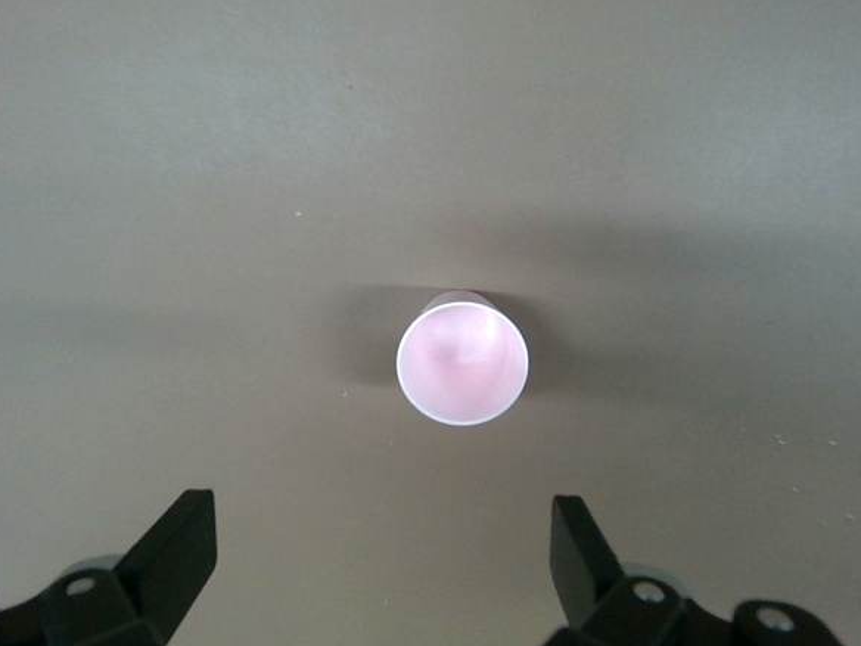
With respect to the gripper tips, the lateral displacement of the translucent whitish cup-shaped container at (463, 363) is 42 mm right.
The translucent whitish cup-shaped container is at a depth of 422 mm.
